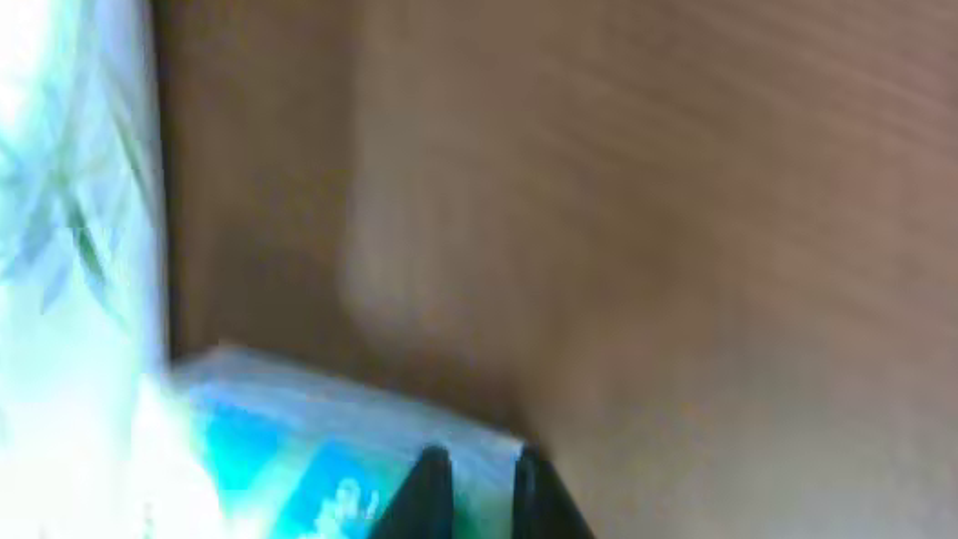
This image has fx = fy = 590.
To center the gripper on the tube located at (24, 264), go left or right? left
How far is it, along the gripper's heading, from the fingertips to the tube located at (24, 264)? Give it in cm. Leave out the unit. 1.7
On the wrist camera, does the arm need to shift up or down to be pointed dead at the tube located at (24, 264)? up
